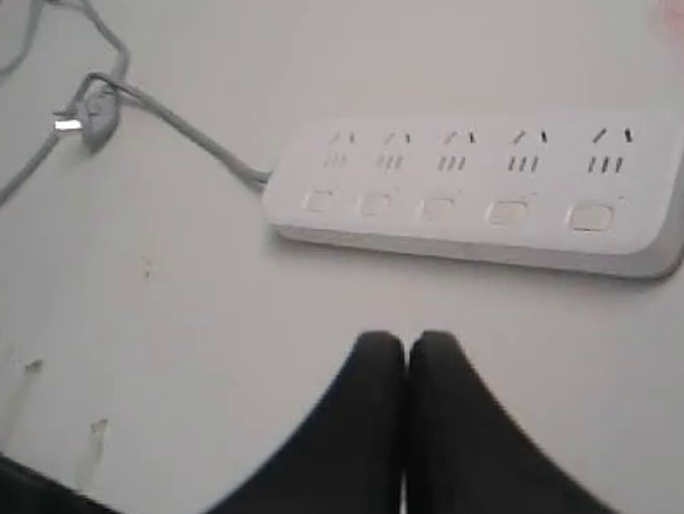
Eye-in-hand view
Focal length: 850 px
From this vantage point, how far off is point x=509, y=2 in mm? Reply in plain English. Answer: In this image, the depth of point x=509, y=2 is roughly 466 mm.
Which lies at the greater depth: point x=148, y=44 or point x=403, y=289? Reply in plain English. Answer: Between point x=148, y=44 and point x=403, y=289, the more distant from the lens is point x=148, y=44.
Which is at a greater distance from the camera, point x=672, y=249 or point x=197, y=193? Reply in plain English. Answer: Of point x=672, y=249 and point x=197, y=193, the more remote from the camera is point x=197, y=193.
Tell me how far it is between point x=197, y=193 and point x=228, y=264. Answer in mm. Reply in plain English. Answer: Measured in 3D, the distance from point x=197, y=193 to point x=228, y=264 is 76 mm.
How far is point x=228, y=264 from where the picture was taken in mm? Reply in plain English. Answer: The camera's distance to point x=228, y=264 comes out to 519 mm.
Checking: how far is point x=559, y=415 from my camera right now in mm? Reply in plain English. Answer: In this image, the depth of point x=559, y=415 is roughly 345 mm.
